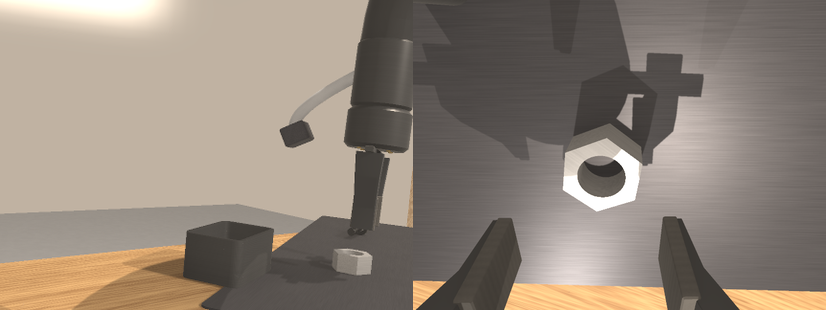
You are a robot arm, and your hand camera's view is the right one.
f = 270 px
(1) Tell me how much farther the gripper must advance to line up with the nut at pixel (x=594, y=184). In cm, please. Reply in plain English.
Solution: Only counting the approach direction, the nut at pixel (x=594, y=184) is forward of the fingertip plane by 4.2 cm.
